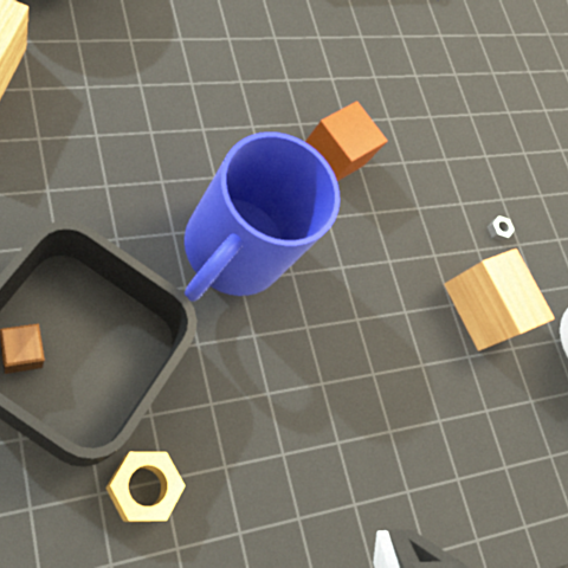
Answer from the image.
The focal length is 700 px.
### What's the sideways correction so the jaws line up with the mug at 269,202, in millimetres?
It's 66 millimetres to the right.

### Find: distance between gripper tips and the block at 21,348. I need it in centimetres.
roughly 30.9 centimetres

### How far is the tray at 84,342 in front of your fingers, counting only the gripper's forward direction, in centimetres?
The tray at 84,342 is 30.1 centimetres ahead.

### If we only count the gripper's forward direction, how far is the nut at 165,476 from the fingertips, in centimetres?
Estimated 24.0 centimetres.

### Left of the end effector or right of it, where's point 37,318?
Easy: left.

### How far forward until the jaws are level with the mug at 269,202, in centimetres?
39.1 centimetres in the pointing direction.

